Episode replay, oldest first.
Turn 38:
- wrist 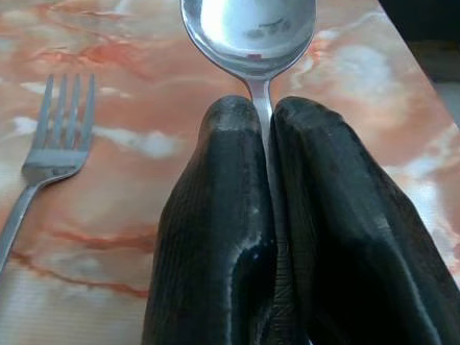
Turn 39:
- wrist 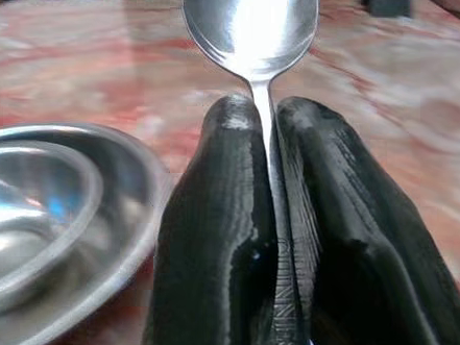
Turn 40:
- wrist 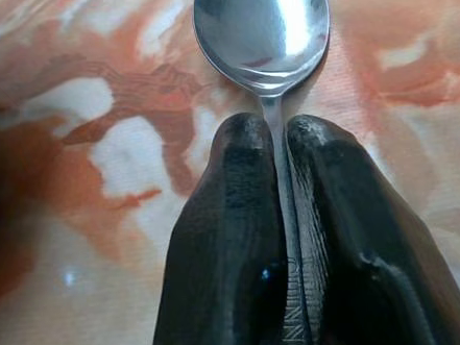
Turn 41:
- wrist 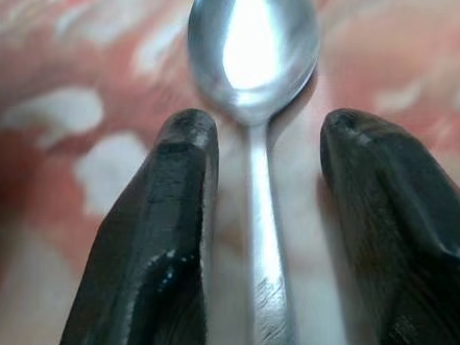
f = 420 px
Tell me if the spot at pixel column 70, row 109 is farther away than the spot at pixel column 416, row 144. Yes
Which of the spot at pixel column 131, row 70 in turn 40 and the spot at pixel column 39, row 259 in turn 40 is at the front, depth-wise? The spot at pixel column 39, row 259 in turn 40, it seems.
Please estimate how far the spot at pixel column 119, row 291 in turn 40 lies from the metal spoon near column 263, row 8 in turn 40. It comes to 83 mm.
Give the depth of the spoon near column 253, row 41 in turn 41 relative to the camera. Somewhere near 119 mm.
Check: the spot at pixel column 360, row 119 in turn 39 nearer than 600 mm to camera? Yes
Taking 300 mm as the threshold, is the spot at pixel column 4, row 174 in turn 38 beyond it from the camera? No
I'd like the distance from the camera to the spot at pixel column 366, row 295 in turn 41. 71 mm from the camera.
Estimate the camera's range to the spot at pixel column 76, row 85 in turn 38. Its depth is about 200 mm.
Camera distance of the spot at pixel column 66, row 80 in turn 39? It's about 478 mm away.
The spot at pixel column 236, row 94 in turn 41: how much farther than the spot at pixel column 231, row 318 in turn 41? Looks like 26 mm.
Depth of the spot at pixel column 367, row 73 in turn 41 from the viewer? About 127 mm from the camera.
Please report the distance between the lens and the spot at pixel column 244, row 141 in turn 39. The depth is 77 mm.
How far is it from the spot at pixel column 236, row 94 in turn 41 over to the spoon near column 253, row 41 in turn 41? It comes to 17 mm.
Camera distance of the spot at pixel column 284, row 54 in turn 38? It's about 125 mm away.
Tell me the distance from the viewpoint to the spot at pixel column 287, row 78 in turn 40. 112 mm, roughly.
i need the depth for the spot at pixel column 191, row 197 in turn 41 Its depth is about 64 mm.
